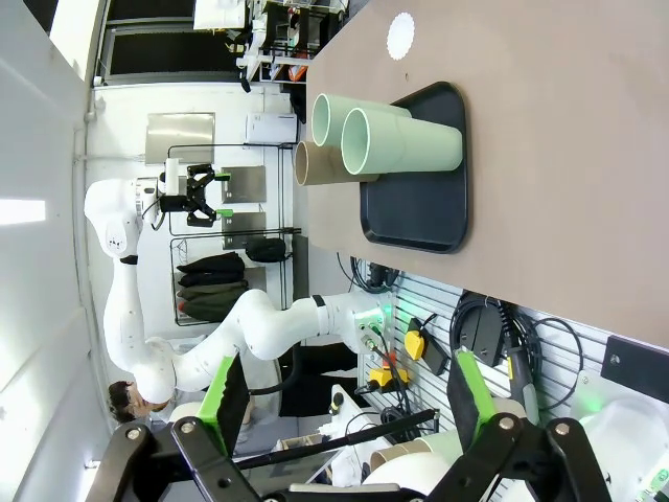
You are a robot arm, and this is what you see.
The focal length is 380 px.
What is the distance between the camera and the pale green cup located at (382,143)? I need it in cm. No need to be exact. about 45cm
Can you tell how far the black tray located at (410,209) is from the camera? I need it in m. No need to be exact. about 0.66m
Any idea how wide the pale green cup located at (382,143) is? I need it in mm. about 74mm
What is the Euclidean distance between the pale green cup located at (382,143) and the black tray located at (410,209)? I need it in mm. about 230mm
